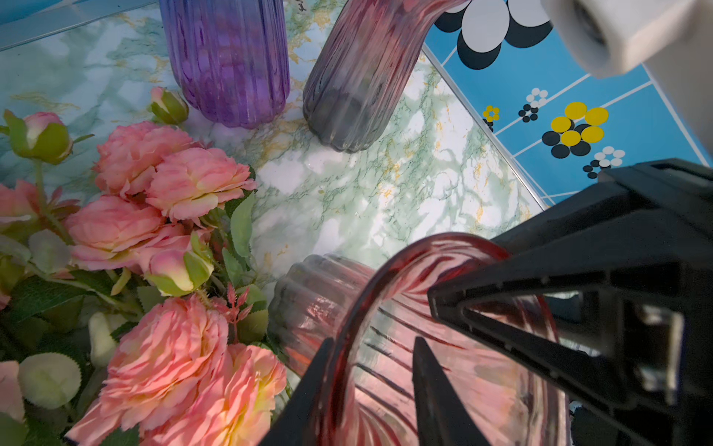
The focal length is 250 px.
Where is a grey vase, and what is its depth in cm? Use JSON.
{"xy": [359, 84], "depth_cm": 23.1}
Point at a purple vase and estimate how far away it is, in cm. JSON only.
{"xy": [227, 62], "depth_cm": 20.6}
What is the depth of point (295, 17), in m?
0.338
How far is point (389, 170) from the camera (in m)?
0.344
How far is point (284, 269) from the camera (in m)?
0.267
